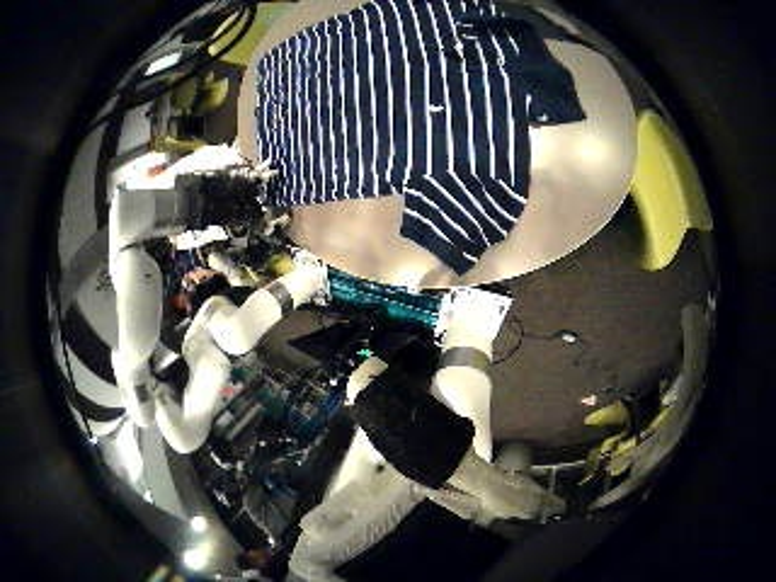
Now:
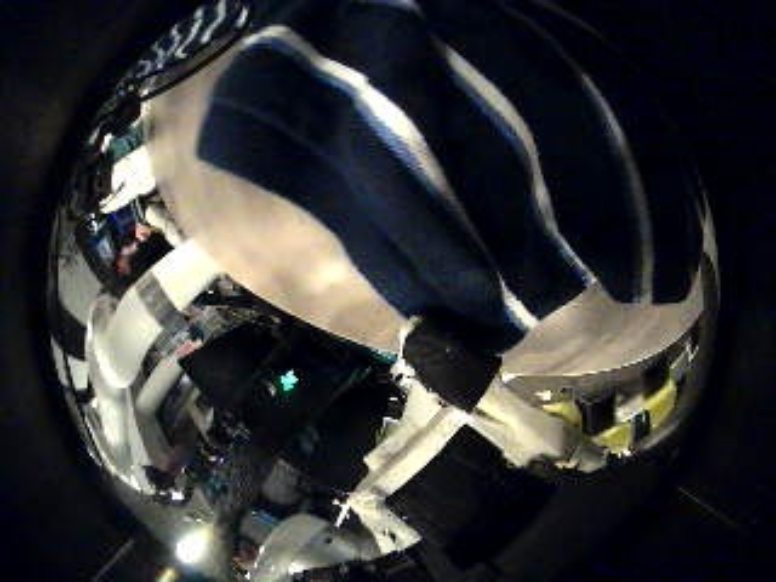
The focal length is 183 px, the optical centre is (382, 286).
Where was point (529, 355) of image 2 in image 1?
[478, 272]
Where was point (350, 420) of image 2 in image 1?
[413, 372]
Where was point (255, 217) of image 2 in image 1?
[388, 244]
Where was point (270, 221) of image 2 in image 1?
[395, 245]
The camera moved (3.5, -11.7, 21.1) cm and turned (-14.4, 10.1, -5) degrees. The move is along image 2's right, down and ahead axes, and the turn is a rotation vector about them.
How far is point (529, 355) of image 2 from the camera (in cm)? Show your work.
In image 1: (478, 272)
Lens distortion: too large to triangulate
Estimated depth ≈ 7.4 cm
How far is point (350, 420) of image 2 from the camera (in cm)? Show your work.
In image 1: (413, 372)
Lens distortion: too large to triangulate
Estimated depth ≈ 25.3 cm
